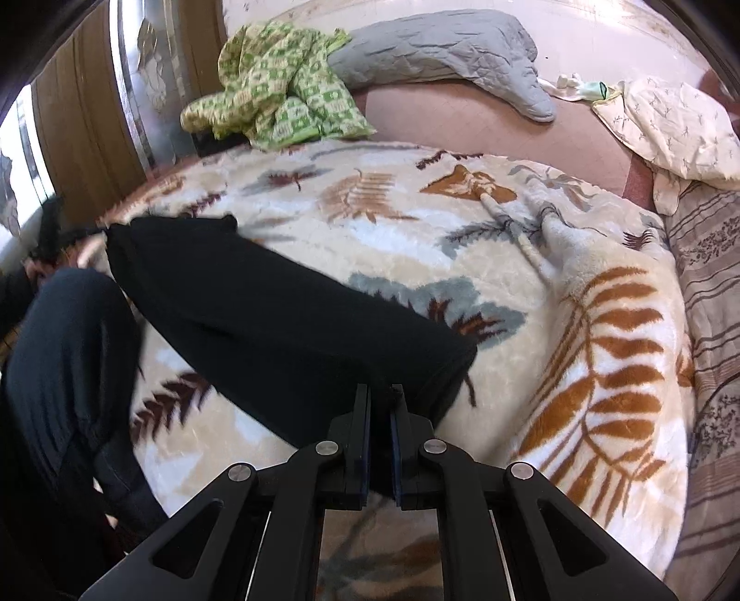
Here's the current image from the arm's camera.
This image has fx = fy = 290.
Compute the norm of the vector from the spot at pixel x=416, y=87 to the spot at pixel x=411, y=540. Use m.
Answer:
0.750 m
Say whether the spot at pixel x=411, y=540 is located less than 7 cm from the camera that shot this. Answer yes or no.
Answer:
no
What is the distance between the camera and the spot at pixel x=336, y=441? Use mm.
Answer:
82 mm
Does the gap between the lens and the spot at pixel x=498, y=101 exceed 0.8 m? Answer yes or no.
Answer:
no
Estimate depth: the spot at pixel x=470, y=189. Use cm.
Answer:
35.6 cm
